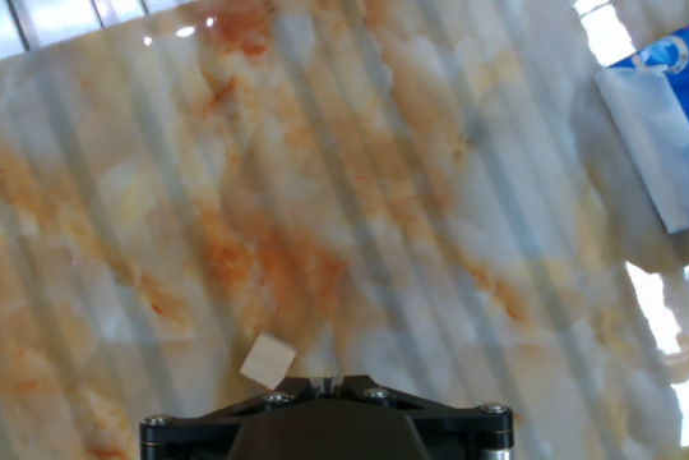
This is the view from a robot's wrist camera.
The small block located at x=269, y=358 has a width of 0.02 metres.
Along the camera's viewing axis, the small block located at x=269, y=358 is 0.29 metres out.
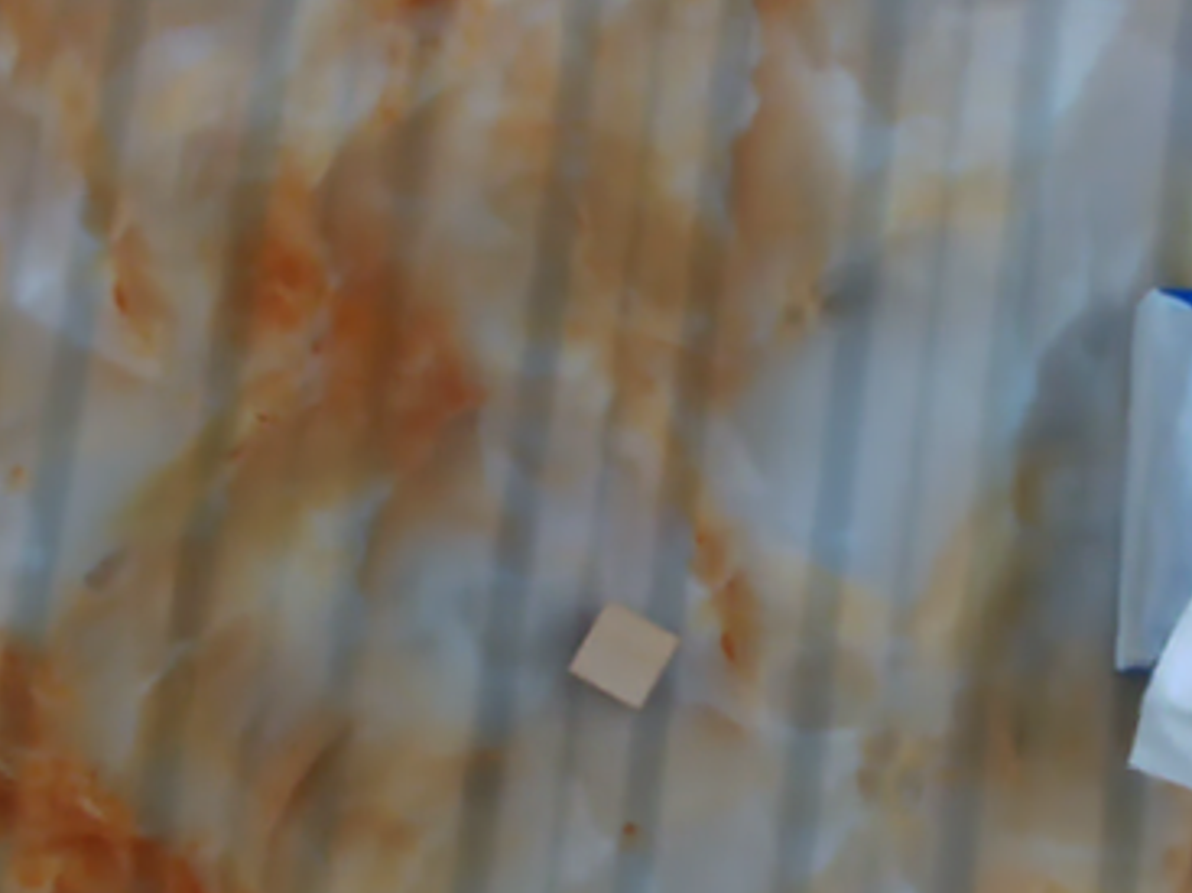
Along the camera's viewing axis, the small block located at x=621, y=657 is 0.35 metres out.
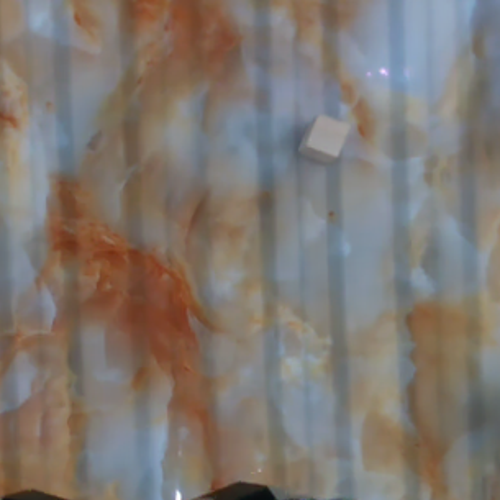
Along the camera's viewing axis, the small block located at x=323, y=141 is 0.43 metres out.
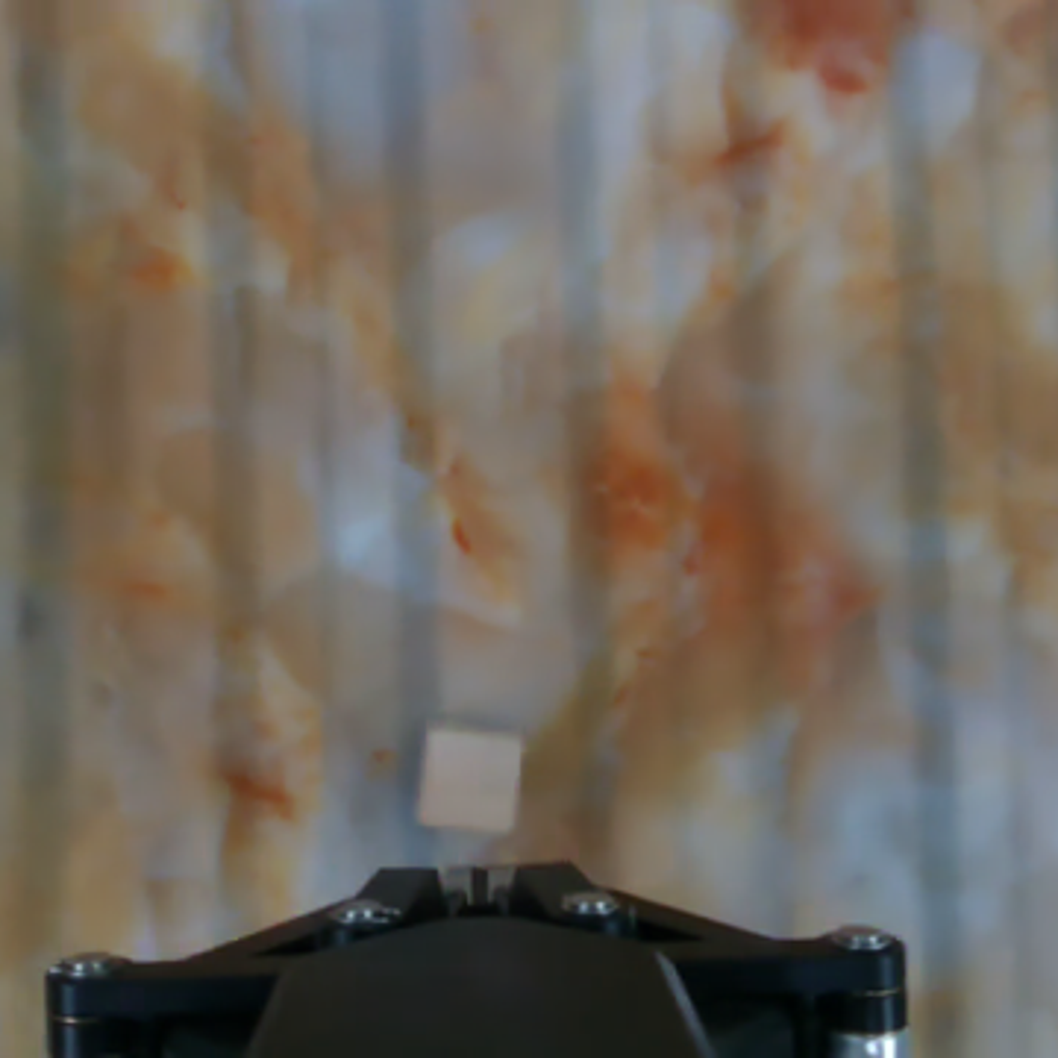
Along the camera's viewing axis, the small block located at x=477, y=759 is 0.30 metres out.
